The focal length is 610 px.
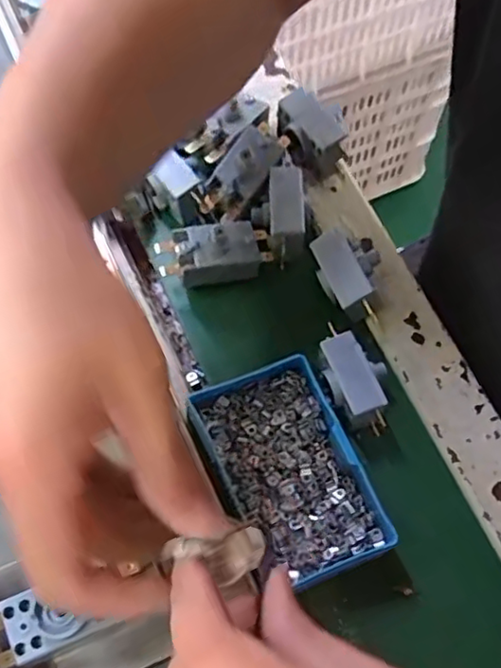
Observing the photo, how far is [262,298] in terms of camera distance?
0.377 meters

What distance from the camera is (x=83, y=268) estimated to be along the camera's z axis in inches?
7.62

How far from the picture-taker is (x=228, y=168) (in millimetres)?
392

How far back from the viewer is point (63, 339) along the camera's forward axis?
0.183m

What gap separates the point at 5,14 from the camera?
533 millimetres

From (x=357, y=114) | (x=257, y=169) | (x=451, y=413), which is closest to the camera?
(x=451, y=413)

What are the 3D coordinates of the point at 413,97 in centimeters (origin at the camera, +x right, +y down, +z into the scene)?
(26.9, -36.8, 114.3)

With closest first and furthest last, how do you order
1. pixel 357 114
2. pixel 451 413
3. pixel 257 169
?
pixel 451 413
pixel 257 169
pixel 357 114

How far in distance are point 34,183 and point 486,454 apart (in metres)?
0.259

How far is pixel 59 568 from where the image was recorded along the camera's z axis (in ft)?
0.566

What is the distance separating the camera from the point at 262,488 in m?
0.315

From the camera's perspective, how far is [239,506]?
0.306 metres

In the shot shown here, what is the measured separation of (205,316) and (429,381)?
13.6 centimetres

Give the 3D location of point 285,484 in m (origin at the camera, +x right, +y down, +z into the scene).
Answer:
(0.019, 0.083, 0.317)

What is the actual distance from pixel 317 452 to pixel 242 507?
0.168 ft

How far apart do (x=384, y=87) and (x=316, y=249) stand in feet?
2.667

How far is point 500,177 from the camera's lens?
35.1cm

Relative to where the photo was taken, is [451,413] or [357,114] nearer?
[451,413]

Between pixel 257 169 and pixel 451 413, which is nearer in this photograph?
pixel 451 413

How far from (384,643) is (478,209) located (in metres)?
0.240

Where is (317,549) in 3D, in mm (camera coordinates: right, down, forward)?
(35, 112, 297)

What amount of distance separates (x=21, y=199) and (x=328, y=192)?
255 millimetres
